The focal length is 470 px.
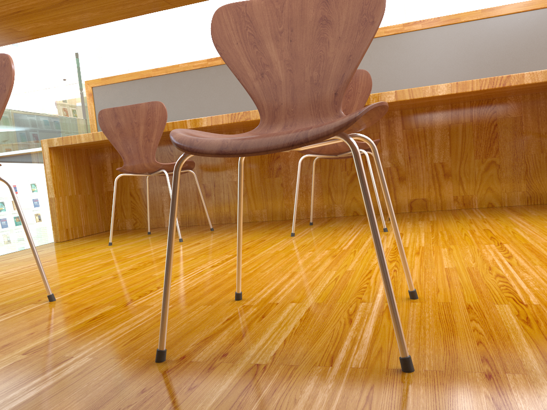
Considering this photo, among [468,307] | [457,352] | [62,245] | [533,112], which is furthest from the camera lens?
[62,245]

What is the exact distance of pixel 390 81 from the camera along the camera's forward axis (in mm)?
2608

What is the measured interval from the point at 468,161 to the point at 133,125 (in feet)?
5.64

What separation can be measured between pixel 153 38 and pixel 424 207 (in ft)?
32.4

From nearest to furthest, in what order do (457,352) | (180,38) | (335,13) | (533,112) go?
(457,352) → (335,13) → (533,112) → (180,38)

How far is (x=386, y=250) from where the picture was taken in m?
1.59

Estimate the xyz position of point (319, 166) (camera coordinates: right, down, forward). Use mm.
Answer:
(266, -223, 2730)

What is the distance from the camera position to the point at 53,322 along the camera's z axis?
1.10 metres

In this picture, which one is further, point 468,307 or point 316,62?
point 316,62

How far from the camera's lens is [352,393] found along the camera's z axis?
2.07 feet

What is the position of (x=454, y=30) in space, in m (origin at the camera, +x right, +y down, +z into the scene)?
(0.95, -0.92, 2.49)

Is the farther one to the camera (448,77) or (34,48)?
(34,48)

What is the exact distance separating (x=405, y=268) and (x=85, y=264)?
137 centimetres

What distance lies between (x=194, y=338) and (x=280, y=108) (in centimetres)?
51

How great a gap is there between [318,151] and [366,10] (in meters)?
1.15

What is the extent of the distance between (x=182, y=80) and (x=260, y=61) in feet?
6.78

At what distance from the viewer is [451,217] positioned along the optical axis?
7.41ft

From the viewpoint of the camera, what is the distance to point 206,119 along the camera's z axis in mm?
2425

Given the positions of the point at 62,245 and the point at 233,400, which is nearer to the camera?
the point at 233,400

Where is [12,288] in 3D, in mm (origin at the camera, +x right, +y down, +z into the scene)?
(-855, 274, 1553)

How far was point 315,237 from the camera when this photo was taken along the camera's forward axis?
202 cm

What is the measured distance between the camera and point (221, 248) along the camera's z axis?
1970mm

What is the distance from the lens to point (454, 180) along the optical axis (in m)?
2.52
